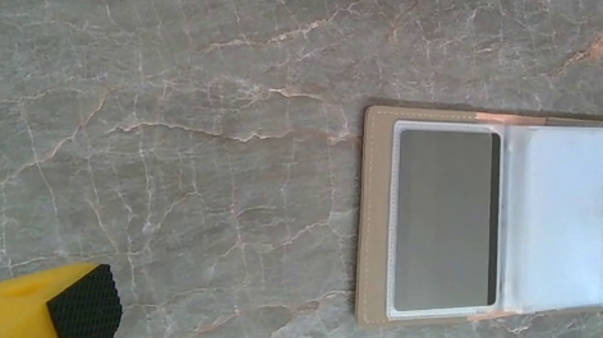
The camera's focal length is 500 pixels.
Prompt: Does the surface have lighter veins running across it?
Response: Yes, it does

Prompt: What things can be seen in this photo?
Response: An open tan card holder, a yellow and black gripper tip, and a veined grey surface

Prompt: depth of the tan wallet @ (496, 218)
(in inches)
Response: 10.0

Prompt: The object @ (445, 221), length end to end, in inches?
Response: 3.5

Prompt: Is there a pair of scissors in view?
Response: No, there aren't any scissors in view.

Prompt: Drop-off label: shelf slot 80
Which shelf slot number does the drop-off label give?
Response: Slot 80

